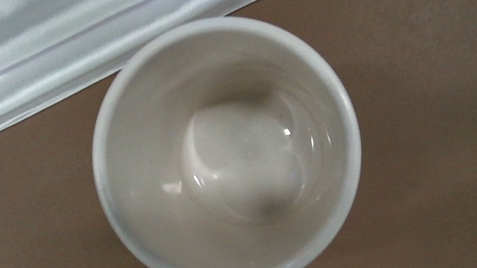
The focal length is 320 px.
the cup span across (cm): 9
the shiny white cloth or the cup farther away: shiny white cloth
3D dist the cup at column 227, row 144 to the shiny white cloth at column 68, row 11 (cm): 17
